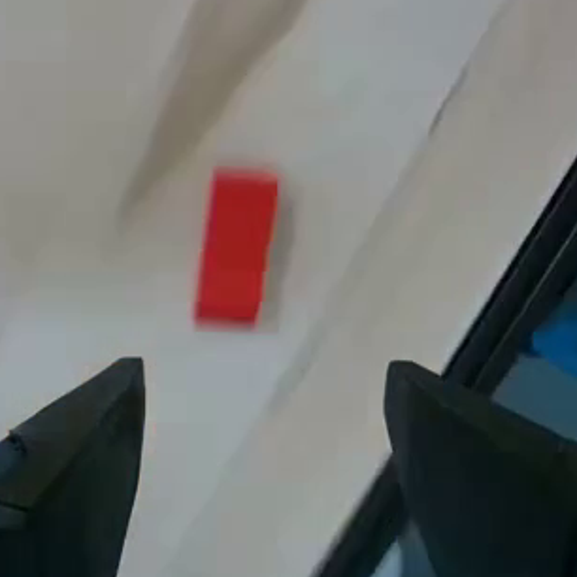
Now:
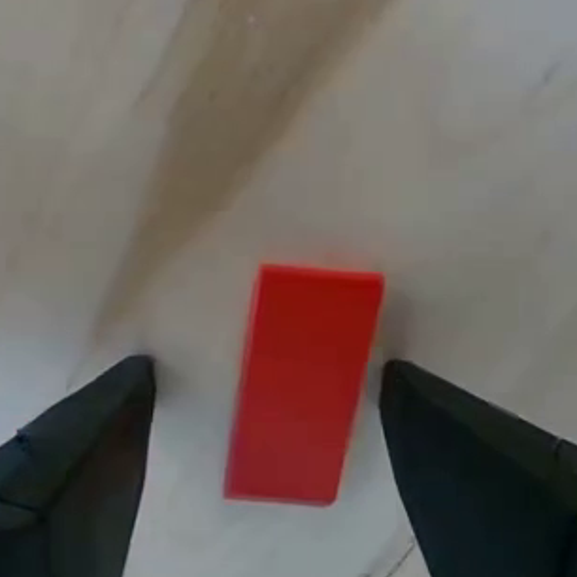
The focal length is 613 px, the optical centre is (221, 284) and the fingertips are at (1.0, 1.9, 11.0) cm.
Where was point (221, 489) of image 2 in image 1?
[193, 307]
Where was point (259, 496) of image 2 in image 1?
[215, 312]
